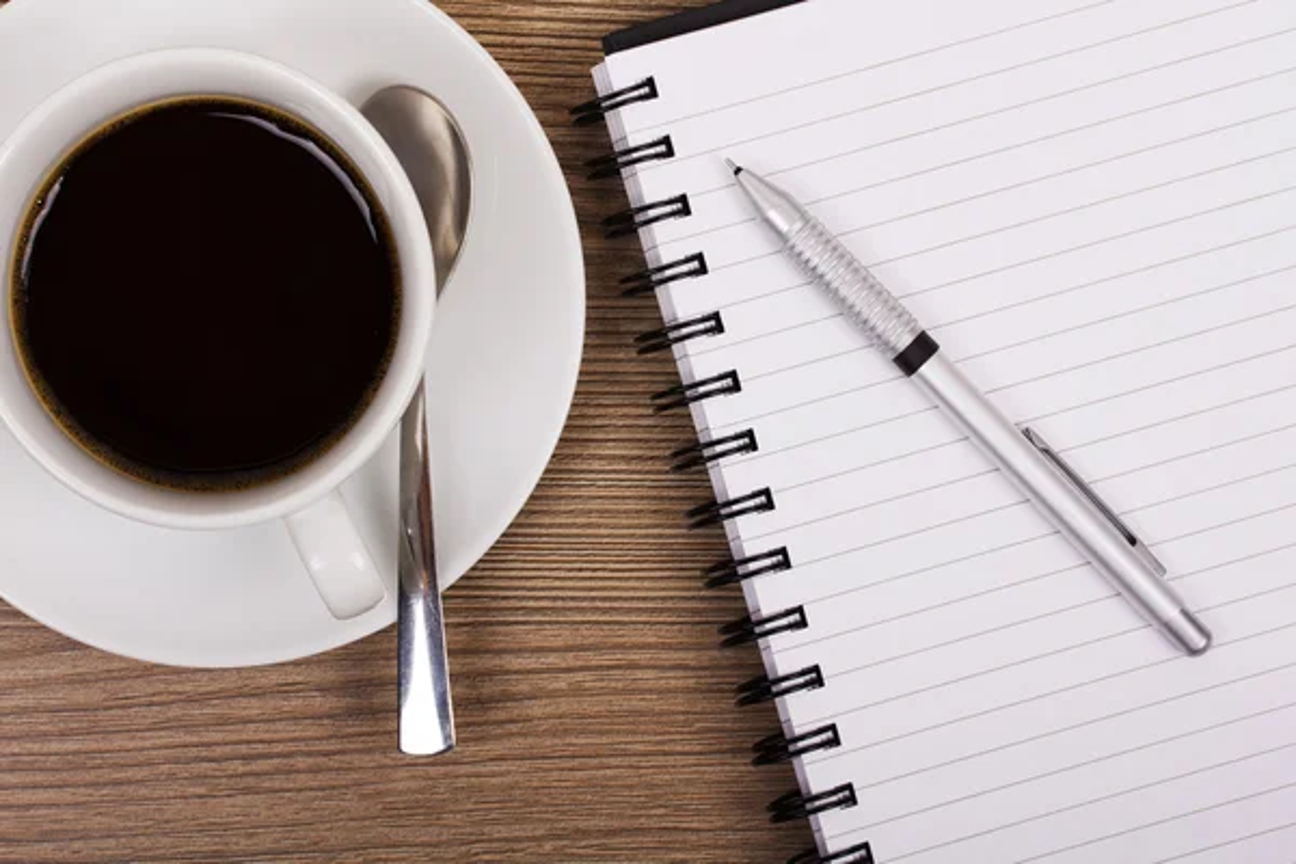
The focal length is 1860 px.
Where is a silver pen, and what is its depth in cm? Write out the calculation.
Position in the image: (981, 415)
Edge pixels: (726, 160), (1206, 649)
Span in pixels = √((1206 − 726)² + (649 − 160)²) = 685 px
Actual span ≈ 14.1 cm
Distance = focal length × actual span ÷ span in pixels = 1860 × 14.1 ÷ 685 = 38.3 cm
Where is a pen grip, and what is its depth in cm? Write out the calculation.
Position in the image: (854, 286)
Edge pixels: (798, 227), (910, 344)
Span in pixels = √((910 − 798)² + (344 − 227)²) = 162 px
Actual span ≈ 3.3 cm
Distance = focal length × actual span ÷ span in pixels = 1860 × 3.3 ÷ 162 = 37.9 cm
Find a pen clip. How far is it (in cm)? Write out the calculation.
Position in the image: (1096, 500)
Edge pixels: (1024, 428), (1165, 573)
Span in pixels = √((1165 − 1024)² + (573 − 428)²) = 202 px
Actual span ≈ 4.2 cm
Distance = focal length × actual span ÷ span in pixels = 1860 × 4.2 ÷ 202 = 38.7 cm
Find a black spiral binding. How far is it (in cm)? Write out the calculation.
Position in the image: (716, 454)
Edge pixels: (618, 91), (832, 862)
Span in pixels = √((832 − 618)² + (862 − 91)²) = 800 px
Actual span ≈ 16.6 cm
Distance = focal length × actual span ÷ span in pixels = 1860 × 16.6 ÷ 800 = 38.6 cm
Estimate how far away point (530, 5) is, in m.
0.397
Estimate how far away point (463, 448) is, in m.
0.374
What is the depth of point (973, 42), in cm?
39.0
